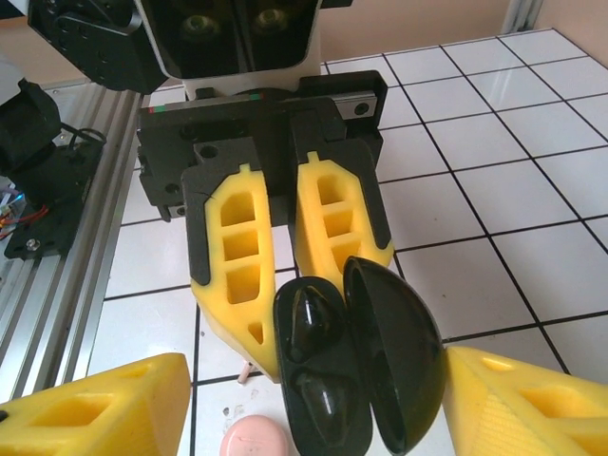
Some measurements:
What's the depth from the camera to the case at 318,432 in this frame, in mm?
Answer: 88 mm.
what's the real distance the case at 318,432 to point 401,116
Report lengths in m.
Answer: It comes to 0.502 m.
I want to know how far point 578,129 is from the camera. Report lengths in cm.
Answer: 47.5 cm from the camera.
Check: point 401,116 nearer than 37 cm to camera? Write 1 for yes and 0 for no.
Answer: 0
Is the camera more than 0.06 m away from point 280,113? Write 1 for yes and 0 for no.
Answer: 1
